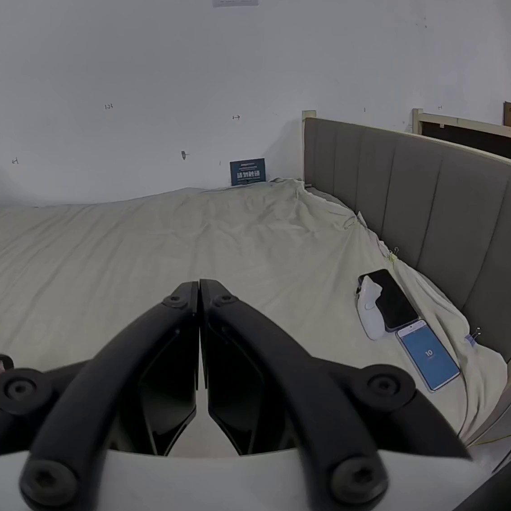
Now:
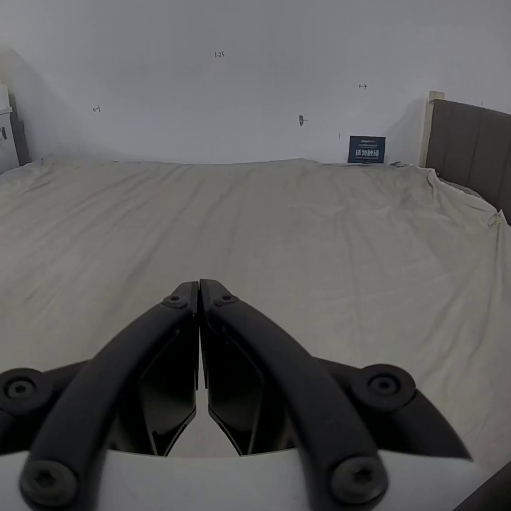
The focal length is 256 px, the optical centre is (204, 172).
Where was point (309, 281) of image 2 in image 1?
[153, 290]
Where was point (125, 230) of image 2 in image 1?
[35, 264]
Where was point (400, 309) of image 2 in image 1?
hidden
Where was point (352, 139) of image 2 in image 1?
[232, 164]
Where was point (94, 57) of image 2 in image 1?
[9, 115]
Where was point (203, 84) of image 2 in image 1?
[98, 133]
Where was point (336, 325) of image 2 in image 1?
hidden
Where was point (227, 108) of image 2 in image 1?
[120, 152]
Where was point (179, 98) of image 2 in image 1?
[80, 147]
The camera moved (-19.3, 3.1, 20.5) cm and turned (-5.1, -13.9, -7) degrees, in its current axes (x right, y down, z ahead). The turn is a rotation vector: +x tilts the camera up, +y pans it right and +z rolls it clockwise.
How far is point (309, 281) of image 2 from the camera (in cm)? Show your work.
In image 1: (153, 290)
Lens distortion: too large to triangulate
Depth ~ 39.5 cm
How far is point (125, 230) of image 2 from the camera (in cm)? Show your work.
In image 1: (35, 264)
Lens distortion: too large to triangulate
Depth ~ 58.4 cm
